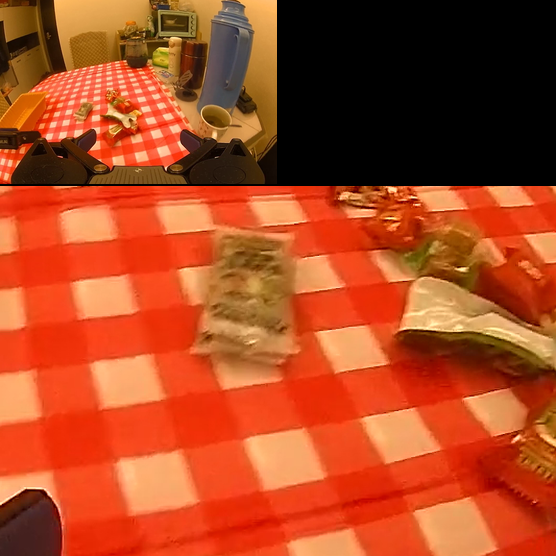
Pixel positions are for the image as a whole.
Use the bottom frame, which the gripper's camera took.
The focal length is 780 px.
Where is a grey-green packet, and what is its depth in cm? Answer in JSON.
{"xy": [247, 297], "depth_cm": 36.6}
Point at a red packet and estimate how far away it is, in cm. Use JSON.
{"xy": [549, 445], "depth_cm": 32.2}
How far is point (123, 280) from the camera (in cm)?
38.9
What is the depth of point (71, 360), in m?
0.343
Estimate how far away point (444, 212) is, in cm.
48.7
